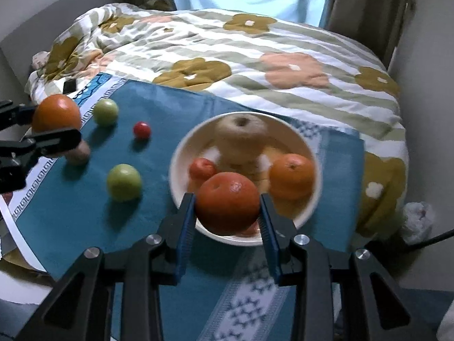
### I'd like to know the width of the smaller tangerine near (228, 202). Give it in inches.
around 1.3 in

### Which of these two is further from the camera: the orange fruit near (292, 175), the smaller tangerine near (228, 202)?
the orange fruit

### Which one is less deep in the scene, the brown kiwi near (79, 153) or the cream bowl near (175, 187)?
the cream bowl

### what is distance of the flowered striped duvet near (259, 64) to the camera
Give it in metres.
around 0.772 m

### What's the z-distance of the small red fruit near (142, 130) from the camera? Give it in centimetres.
around 33.0 cm

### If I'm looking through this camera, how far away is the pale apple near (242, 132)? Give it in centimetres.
around 25.9 cm

